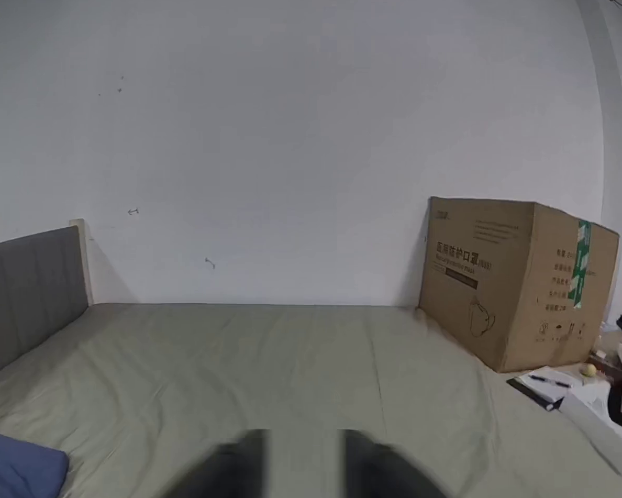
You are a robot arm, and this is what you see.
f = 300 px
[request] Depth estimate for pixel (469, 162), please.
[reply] 1229mm.
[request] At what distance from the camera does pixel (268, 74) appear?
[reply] 1093mm.
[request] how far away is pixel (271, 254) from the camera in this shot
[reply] 1201mm.
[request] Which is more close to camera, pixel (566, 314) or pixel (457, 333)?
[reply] Pixel (566, 314).
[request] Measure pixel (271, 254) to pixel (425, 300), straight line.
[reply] 695mm.
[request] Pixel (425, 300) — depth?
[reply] 1239mm.
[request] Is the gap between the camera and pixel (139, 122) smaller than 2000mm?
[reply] Yes.
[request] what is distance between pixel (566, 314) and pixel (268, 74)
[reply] 1378mm.
